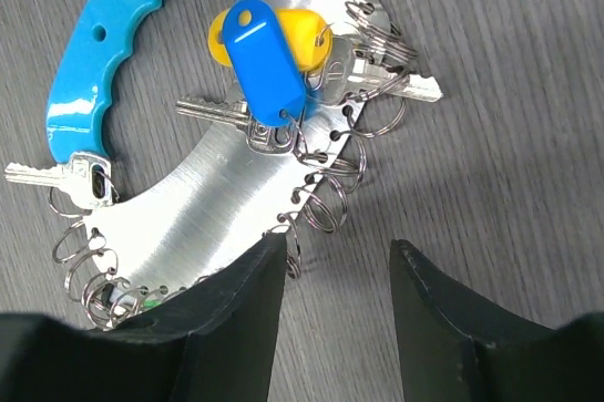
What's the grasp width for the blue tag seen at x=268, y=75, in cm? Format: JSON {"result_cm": 2.2}
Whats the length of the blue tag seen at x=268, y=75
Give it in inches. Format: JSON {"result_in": 1.9}
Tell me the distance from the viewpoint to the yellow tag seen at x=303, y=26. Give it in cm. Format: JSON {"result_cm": 15.2}
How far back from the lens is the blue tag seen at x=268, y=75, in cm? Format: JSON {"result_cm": 15.2}
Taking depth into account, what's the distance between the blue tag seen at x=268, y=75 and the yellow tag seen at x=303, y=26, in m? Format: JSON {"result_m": 0.021}
